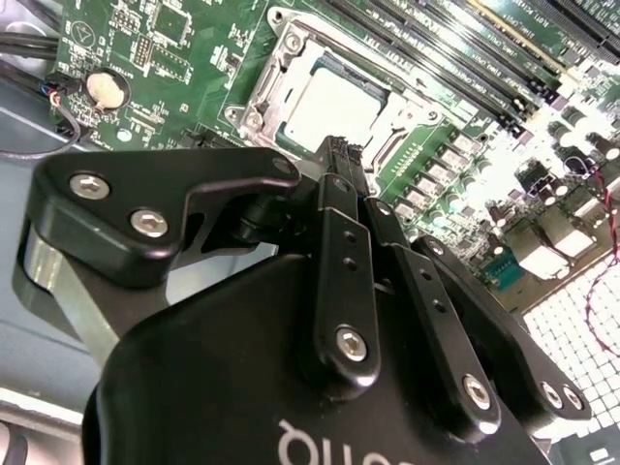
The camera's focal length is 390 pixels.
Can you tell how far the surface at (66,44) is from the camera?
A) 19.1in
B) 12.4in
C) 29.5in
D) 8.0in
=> D
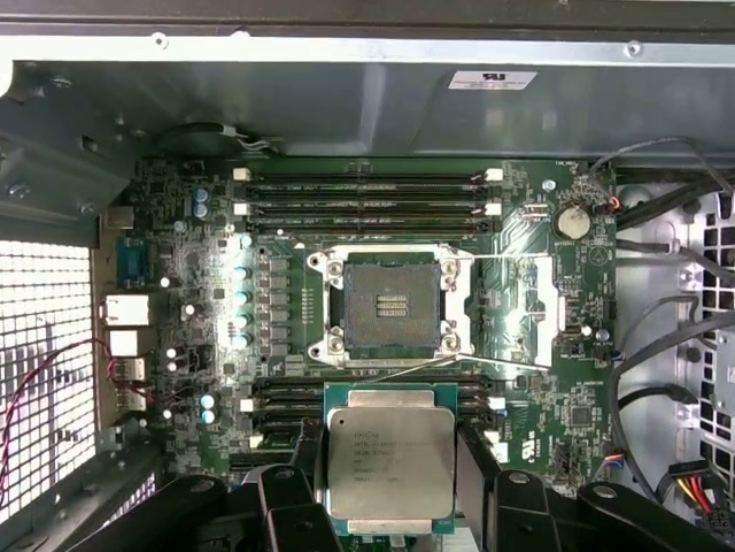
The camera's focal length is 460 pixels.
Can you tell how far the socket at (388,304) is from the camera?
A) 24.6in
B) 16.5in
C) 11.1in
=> C
